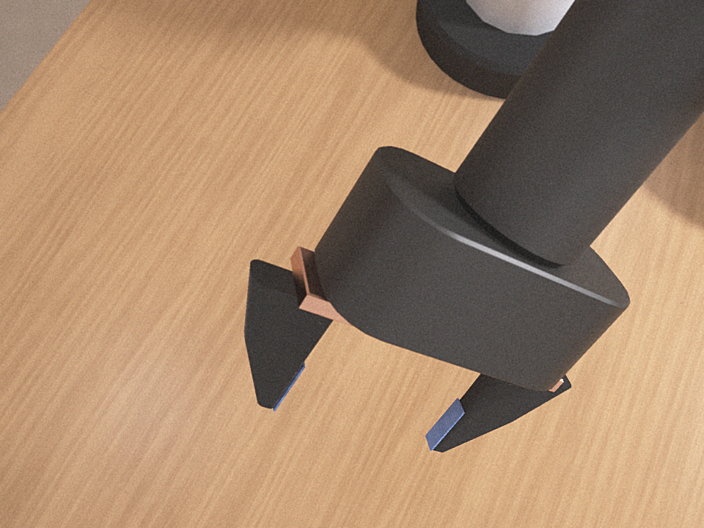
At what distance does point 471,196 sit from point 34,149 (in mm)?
376

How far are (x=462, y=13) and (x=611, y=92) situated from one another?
1.059ft

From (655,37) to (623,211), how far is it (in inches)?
12.08

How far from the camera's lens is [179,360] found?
1.336 feet

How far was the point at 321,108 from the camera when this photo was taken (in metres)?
0.471

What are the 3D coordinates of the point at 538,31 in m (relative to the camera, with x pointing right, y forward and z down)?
(0.122, 0.447, -0.152)

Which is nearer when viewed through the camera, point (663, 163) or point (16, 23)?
point (663, 163)

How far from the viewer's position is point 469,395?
24.2cm

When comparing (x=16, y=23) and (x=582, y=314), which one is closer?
(x=582, y=314)

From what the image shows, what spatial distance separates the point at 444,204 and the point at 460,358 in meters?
0.045

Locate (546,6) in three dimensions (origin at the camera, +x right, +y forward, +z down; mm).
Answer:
(122, 425, -160)

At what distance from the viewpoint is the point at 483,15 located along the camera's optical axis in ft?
1.476

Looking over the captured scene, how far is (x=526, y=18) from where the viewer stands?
17.19 inches

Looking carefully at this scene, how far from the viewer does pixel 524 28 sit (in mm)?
445

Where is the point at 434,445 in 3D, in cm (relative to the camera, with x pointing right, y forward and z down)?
(3.0, 24.9, 6.6)

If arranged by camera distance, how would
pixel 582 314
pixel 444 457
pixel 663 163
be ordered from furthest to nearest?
1. pixel 663 163
2. pixel 444 457
3. pixel 582 314

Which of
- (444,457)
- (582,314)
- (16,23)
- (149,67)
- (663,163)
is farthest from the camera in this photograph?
(16,23)

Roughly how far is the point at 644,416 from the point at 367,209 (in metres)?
0.287

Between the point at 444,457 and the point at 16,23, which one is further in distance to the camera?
the point at 16,23

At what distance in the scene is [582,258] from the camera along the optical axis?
21.2 cm

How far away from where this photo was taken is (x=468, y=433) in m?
0.247

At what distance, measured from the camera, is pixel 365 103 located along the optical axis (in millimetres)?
473

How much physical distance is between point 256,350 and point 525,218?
0.088 meters
